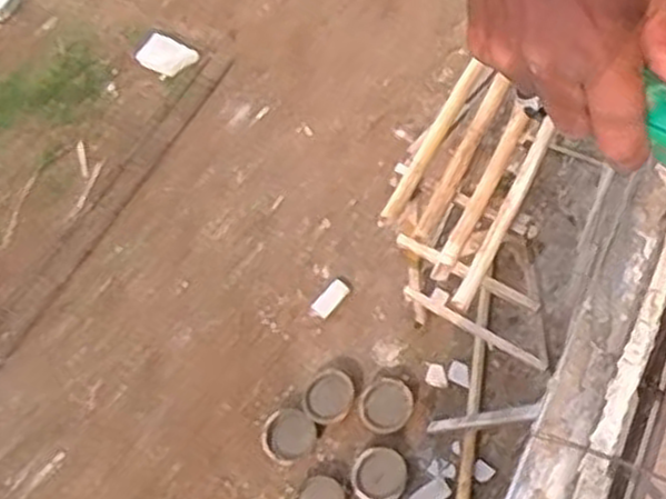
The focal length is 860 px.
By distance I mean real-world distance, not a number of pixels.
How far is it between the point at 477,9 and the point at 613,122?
0.262ft

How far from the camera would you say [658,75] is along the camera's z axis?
32.8 cm

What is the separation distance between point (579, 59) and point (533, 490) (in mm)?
209

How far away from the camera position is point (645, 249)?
0.452 m

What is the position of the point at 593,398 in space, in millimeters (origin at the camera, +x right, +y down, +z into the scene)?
(132, 75, 427)

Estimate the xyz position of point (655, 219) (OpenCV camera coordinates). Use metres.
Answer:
(0.177, -0.016, 0.454)

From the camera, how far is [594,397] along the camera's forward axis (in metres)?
0.428

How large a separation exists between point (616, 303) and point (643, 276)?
0.023 meters

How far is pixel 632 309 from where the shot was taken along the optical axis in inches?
17.42

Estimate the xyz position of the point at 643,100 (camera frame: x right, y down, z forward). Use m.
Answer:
(0.121, -0.058, 0.319)

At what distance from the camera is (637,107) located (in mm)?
319

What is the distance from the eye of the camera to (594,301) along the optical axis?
43.6 cm

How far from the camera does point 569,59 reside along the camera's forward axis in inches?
12.68

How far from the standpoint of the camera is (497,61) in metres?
0.349

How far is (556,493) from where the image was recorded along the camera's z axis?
414 mm
